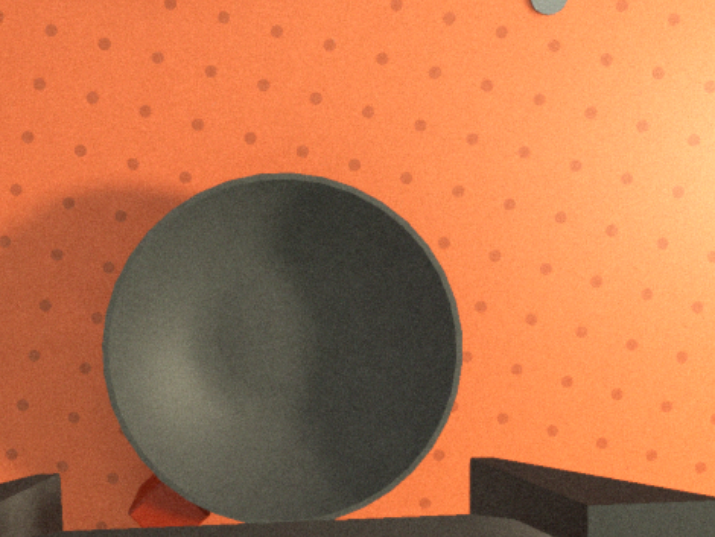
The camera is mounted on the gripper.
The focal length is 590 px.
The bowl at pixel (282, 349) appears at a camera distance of 319 millimetres.
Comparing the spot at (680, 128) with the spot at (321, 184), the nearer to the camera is the spot at (321, 184).
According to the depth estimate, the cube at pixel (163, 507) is 296 millimetres from the camera.
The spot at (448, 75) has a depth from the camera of 313 millimetres.
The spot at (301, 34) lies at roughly 300 millimetres from the camera.
